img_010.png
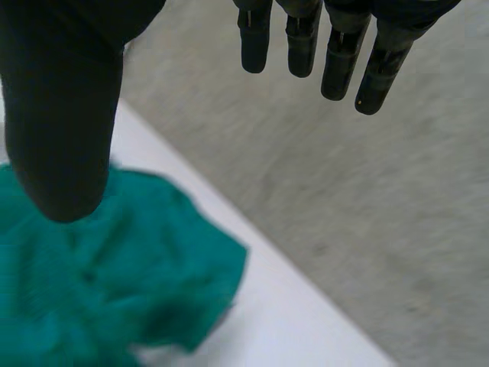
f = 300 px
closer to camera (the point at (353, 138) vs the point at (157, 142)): The point at (353, 138).
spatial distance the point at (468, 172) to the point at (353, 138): 21cm.
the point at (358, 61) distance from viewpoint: 62cm.
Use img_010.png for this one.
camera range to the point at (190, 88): 80cm.
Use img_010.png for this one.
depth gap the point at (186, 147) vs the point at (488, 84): 29cm.
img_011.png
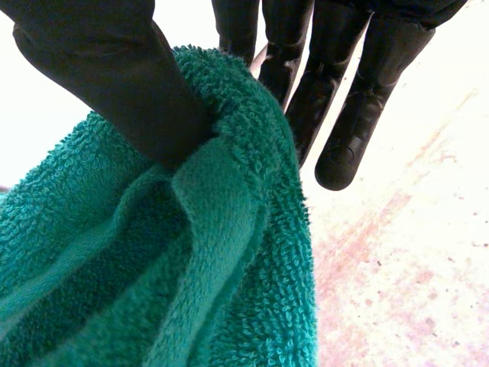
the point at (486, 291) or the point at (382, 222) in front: The point at (486, 291).
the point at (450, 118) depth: 64cm.
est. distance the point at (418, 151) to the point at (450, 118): 10cm.
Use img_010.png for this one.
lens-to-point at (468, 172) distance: 54cm.
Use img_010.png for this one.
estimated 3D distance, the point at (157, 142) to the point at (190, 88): 17cm.
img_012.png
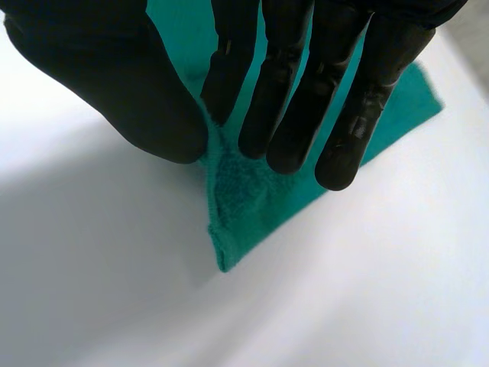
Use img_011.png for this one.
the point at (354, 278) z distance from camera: 62cm.
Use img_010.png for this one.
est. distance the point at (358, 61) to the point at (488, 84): 23cm.
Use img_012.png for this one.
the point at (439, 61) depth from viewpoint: 49cm.
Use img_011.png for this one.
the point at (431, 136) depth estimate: 64cm.
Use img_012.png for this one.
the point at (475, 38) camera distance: 51cm.
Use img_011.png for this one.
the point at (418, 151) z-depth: 65cm.
